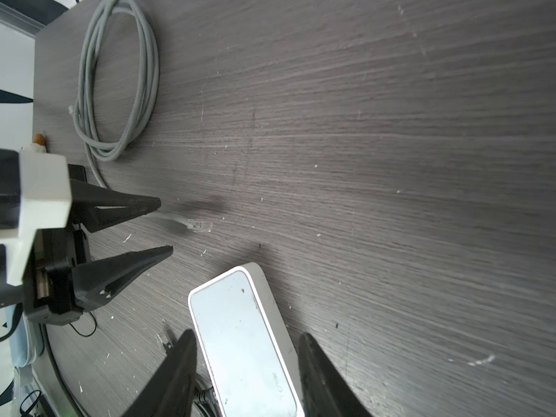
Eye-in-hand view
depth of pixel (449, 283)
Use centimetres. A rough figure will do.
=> Around 14 cm
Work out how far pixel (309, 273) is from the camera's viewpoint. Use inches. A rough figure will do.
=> Around 7 in
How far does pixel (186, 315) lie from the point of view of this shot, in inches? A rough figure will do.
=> Around 9 in
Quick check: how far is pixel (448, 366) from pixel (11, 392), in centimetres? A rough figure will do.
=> Around 99 cm
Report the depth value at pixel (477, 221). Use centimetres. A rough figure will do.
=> Around 14 cm
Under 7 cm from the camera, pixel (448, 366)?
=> No
